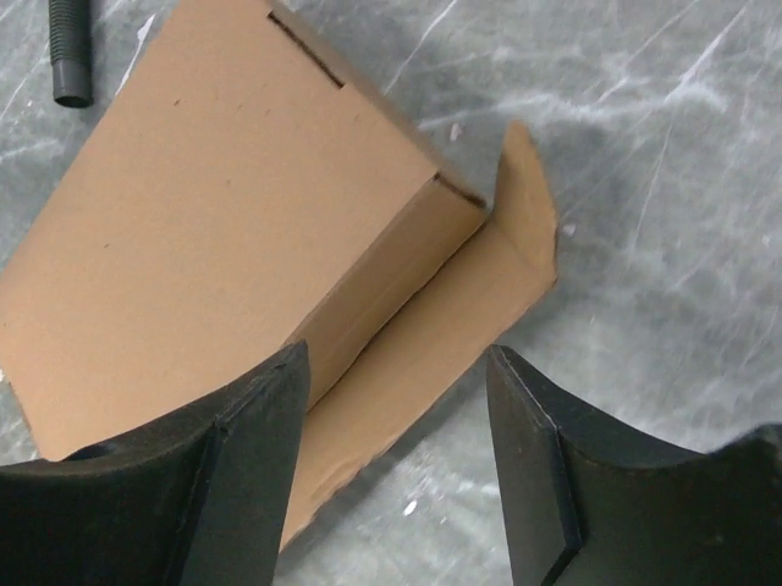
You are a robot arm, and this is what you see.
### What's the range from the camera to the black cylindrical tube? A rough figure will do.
Approx. 38 centimetres.

